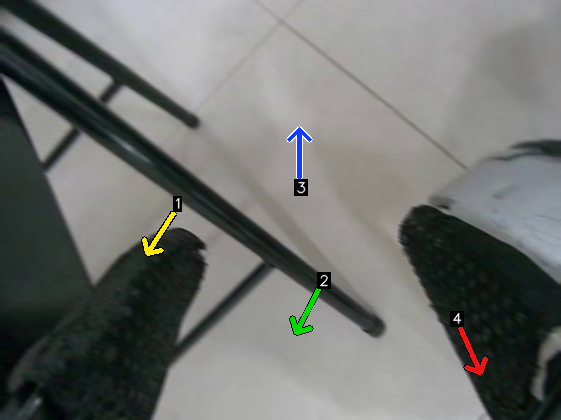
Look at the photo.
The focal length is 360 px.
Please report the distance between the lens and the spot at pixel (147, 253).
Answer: Maybe 0.080 m.
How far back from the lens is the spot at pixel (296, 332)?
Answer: Looks like 0.444 m.
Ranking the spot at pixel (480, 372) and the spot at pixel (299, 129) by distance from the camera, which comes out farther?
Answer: The spot at pixel (299, 129) is further away.
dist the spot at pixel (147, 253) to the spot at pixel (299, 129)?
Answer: Around 0.439 m.
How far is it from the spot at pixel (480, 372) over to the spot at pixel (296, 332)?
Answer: I get 0.395 m.
